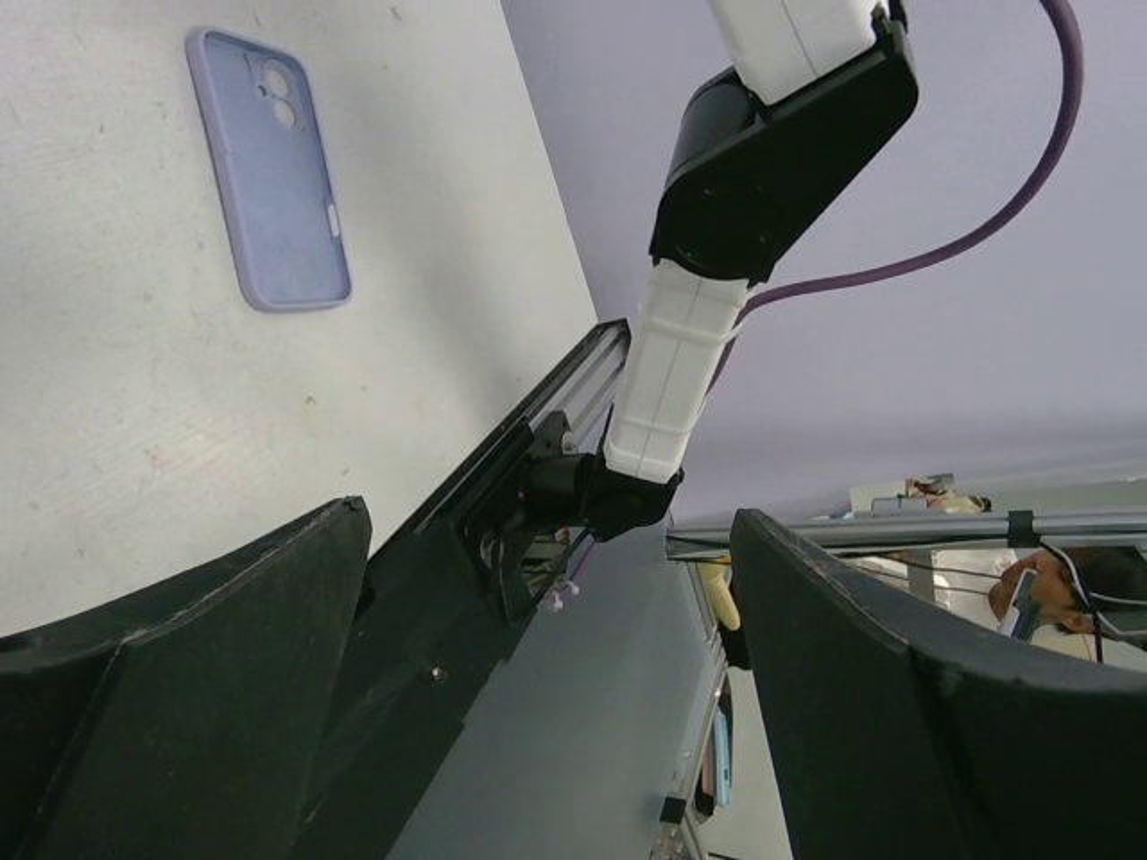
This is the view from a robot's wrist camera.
How big is the blue case @ <253, 88> along its longest side (centimeters)? -> 15.4 centimetres
